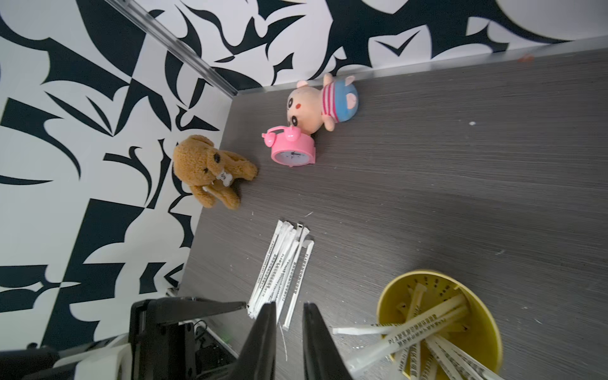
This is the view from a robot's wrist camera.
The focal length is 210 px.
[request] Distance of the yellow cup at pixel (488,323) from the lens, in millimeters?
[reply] Somewhere near 231 mm.
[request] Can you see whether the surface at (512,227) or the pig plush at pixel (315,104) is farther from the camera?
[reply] The pig plush at pixel (315,104) is the more distant one.
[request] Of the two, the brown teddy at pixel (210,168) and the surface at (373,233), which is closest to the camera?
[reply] the surface at (373,233)
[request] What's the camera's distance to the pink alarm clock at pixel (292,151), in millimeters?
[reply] Maybe 477 mm.
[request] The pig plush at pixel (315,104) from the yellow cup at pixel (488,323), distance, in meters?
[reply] It's about 0.432 m.
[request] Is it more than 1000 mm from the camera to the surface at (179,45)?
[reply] no
